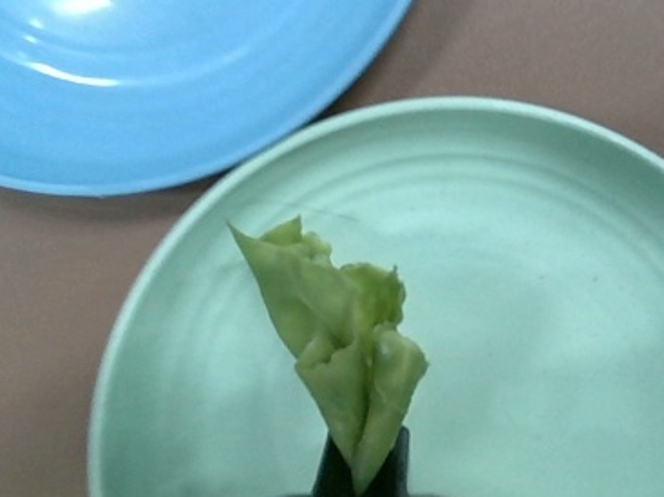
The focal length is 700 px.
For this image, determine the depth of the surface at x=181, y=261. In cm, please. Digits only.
20.3

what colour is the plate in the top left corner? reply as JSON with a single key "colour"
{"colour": "blue"}

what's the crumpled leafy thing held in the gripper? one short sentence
It looks like a piece of lettuce.

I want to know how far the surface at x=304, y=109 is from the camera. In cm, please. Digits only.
19.7

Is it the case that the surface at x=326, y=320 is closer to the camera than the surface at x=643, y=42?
yes

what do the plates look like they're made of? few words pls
Smooth, shiny plastic

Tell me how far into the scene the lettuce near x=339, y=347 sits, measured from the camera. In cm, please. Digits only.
14.4

